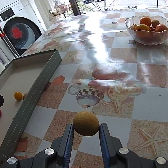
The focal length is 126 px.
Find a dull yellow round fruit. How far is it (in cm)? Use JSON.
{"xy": [86, 124], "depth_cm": 11.5}
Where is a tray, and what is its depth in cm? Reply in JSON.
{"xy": [40, 79], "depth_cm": 25.6}
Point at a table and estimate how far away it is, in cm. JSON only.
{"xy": [149, 79], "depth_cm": 20.7}
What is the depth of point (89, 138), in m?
0.176
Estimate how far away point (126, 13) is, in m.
0.443
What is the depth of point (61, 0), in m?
1.222
